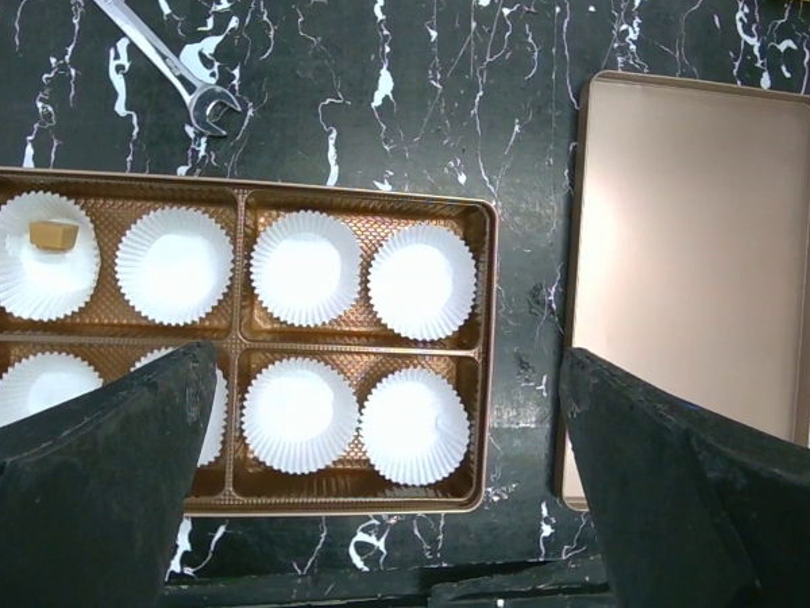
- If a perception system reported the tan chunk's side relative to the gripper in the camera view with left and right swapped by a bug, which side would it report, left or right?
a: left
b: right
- b
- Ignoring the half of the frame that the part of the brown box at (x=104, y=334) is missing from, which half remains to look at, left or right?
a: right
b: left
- b
